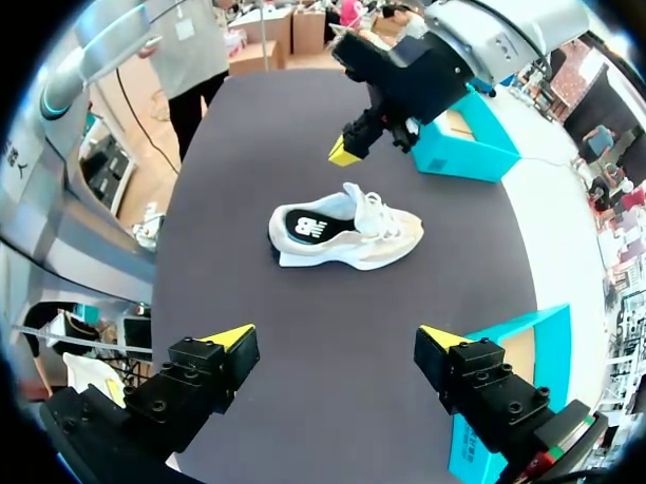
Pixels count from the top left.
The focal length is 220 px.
### Estimate the distance that separates point (211, 190) and point (372, 303).
A: 71.5 centimeters
B: 115.2 centimeters
C: 185.6 centimeters
D: 44.4 centimeters
D

### Estimate the distance that separates point (186, 235) and point (363, 97).
A: 35.9 centimeters
B: 129.5 centimeters
C: 68.1 centimeters
D: 18.9 centimeters
C

### Estimate the distance that separates point (330, 174) and point (284, 240).
A: 103.7 centimeters
B: 11.2 centimeters
C: 23.5 centimeters
D: 49.4 centimeters
C

### I want to know how far point (330, 174) is from the camera.
A: 50.2 centimeters
B: 85.1 centimeters
A

### From this vantage point, how far off is point (335, 313)?
A: 39.0 centimeters
B: 27.4 centimeters
A

